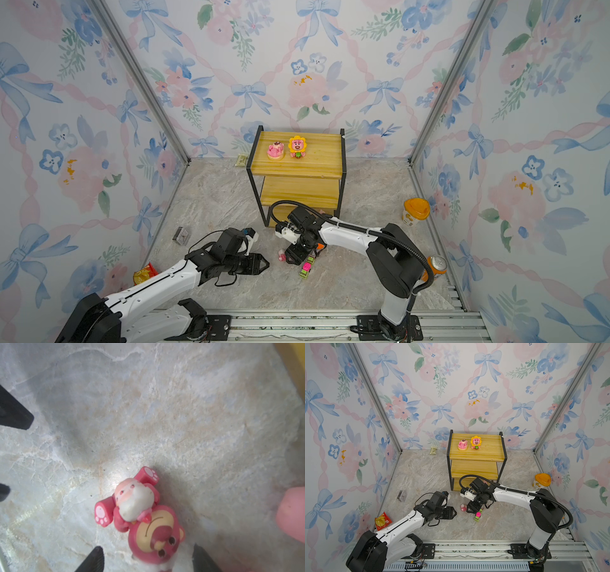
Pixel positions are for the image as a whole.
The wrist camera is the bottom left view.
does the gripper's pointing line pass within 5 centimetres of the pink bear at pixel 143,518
yes
